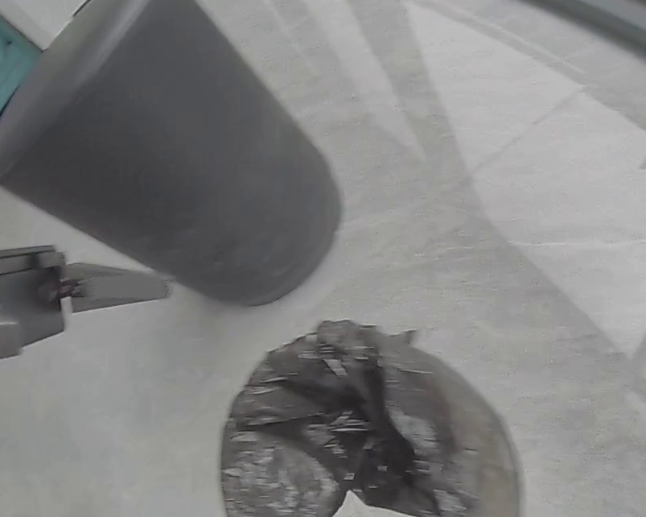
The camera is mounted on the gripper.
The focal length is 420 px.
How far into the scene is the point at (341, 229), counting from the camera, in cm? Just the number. 71.7
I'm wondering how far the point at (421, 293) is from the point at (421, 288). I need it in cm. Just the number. 0.7
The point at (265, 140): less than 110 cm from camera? yes
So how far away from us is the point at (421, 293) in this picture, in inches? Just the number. 23.0
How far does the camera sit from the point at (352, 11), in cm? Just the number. 105.1
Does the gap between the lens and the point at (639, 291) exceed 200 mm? yes
